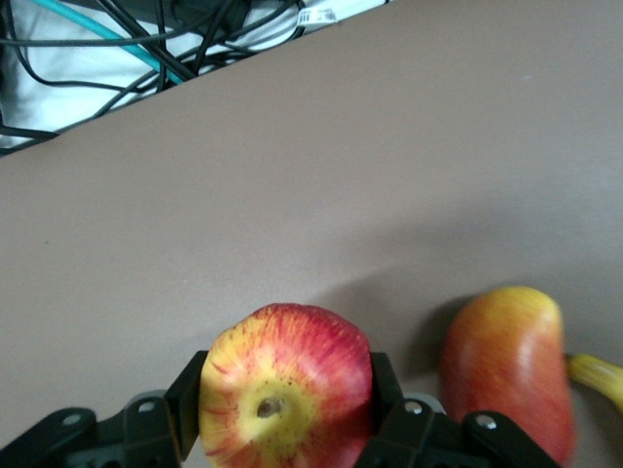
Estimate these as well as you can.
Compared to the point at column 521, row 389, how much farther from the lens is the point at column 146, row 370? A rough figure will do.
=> 3 in.
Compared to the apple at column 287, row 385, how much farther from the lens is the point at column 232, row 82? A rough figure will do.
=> 6 in.
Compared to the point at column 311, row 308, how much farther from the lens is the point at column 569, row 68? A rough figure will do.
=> 4 in.
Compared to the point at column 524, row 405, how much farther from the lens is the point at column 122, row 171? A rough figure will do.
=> 4 in.
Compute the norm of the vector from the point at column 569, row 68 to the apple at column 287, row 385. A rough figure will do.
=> 11 in.
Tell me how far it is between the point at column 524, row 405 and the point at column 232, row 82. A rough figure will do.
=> 11 in.
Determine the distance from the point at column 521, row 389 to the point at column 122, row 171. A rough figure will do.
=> 12 in.
